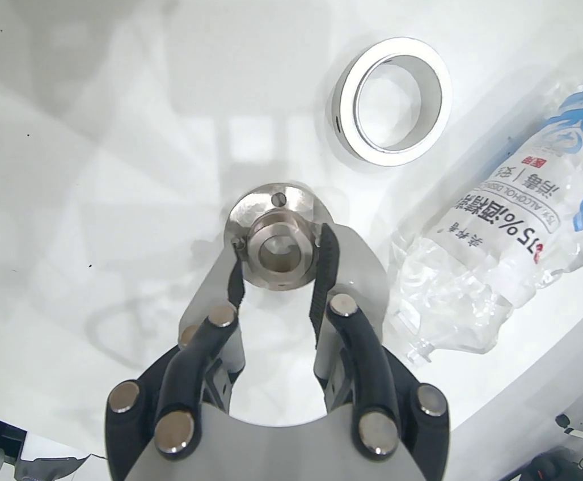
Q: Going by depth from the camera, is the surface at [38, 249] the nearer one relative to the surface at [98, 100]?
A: no
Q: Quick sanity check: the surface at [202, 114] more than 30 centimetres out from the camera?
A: no
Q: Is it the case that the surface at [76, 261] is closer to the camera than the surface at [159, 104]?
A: no
